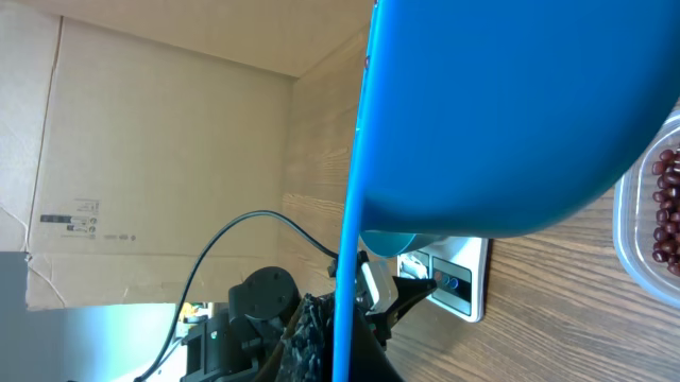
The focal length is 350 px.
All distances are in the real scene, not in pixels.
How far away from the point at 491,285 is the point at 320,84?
0.724m

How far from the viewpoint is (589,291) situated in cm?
29.3

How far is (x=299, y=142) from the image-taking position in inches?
42.16

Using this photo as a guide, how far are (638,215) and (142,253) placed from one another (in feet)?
3.653

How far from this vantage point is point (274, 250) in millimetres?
1188

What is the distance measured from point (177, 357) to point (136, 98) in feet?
2.767

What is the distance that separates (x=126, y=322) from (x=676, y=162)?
4250 mm

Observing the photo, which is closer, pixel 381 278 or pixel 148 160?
pixel 381 278

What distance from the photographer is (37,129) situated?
885 millimetres

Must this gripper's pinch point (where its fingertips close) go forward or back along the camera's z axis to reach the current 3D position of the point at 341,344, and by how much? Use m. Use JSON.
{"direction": "back", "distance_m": 0.028}

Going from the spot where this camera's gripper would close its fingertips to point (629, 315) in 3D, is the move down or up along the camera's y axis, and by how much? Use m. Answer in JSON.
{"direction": "down", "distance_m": 0.064}

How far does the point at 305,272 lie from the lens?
3.011 ft

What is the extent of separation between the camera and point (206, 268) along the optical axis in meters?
1.092

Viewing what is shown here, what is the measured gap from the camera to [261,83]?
1135 mm

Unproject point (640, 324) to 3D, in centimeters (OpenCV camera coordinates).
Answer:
(23.0, 10.2, 25.9)

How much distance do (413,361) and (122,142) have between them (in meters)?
0.941

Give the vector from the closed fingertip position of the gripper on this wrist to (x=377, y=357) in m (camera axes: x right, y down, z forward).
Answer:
(0.008, -0.005, -0.033)

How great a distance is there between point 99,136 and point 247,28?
0.519 meters

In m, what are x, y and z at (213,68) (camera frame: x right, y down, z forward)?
(-0.383, -0.375, 1.063)

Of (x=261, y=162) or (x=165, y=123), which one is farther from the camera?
(x=261, y=162)

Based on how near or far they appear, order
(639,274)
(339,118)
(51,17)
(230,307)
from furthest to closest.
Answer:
(51,17)
(339,118)
(230,307)
(639,274)

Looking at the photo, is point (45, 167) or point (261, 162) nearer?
point (45, 167)

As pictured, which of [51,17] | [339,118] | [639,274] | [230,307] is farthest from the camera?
[51,17]

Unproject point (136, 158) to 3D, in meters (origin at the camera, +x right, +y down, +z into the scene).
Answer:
(-0.577, -0.089, 0.986)

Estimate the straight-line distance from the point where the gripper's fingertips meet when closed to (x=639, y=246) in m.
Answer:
0.217

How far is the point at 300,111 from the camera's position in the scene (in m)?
1.089

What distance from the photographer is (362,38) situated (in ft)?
2.402
